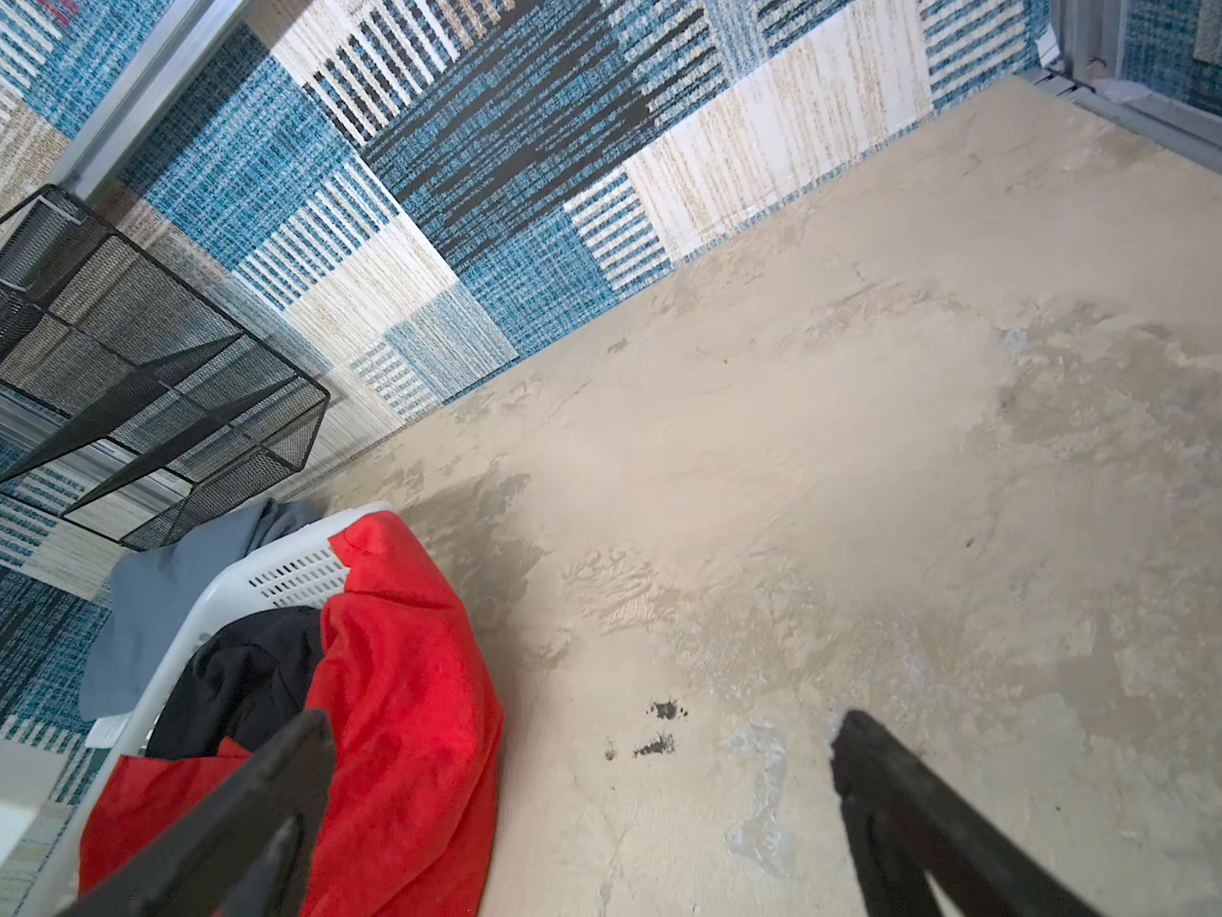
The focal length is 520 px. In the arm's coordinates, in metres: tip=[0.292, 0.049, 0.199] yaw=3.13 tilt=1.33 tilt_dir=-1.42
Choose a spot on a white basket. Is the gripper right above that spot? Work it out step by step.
White basket: at (295, 571)
Spot straight below the gripper: (840, 898)
Gap right in the image ≈ -0.332 m
Gap up in the image ≈ 0.212 m
Image right, in the arm's axes = (cos(yaw), sin(yaw)) = (cos(3.13), sin(3.13)) = (-1.000, 0.012)
Image up, in the arm's axes = (-sin(yaw), cos(yaw)) = (-0.012, -1.000)
Move = gap right × image right + gap up × image up = -0.332 × (-1.000, 0.012) + 0.212 × (-0.012, -1.000) = (0.329, -0.216) m
New position = tip + move = (0.292, 0.049) + (0.329, -0.216) = (0.621, -0.167) m
Distance to move = √(0.329² + (-0.216)²) = 0.394 m
Lined up (within 0.02 m)? 0.394 ≥ 0.02, so no
